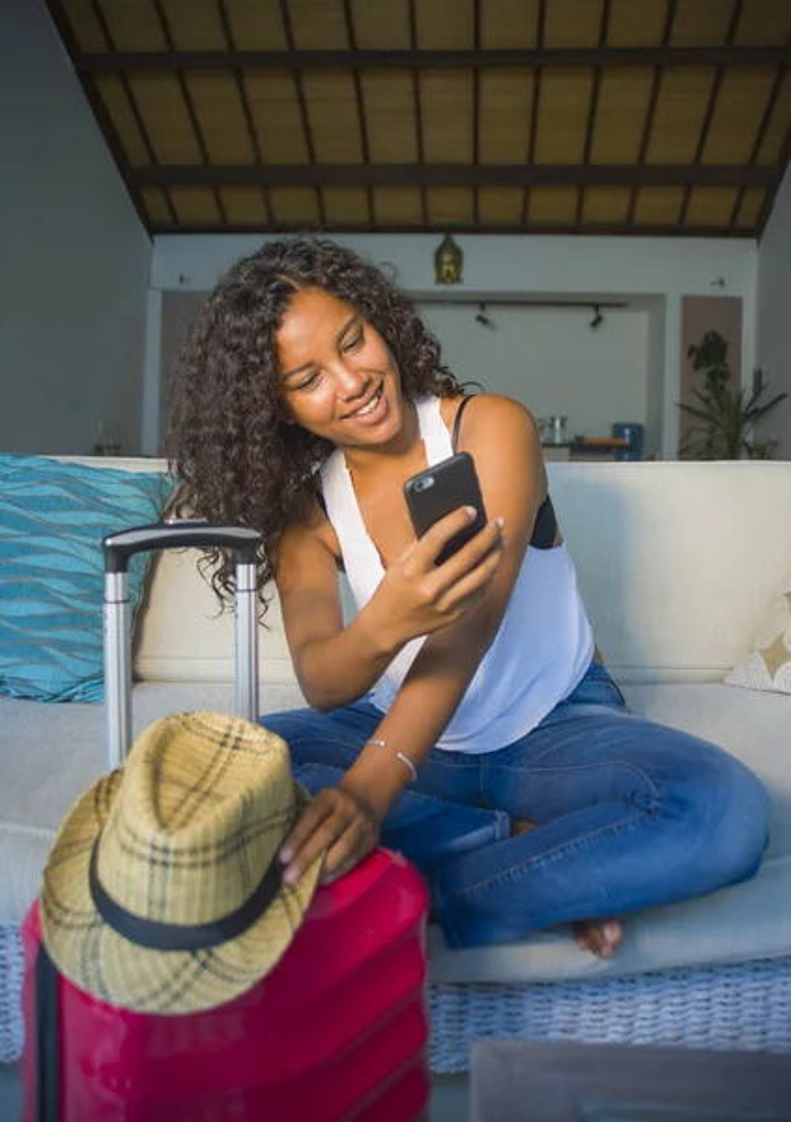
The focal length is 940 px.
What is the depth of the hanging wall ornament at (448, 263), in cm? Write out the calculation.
Edge pixels: (449, 234), (447, 286)
Real size ≈ 36.2 cm
Apparent size = sqrt((449 - 447)^2 + (286 - 234)^2) = 52 px
Distance from the camera = focal length * real size / apparent size = 940 * 36.2 / 52 = 654.4 cm
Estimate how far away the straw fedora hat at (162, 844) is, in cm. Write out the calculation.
Edge pixels: (179, 713), (179, 1015)
Real size ≈ 19.0 cm
Apparent size = 1015 - 713 = 302 px
Distance from the camera = focal length * real size / apparent size = 940 * 19.0 / 302 = 59.1 cm
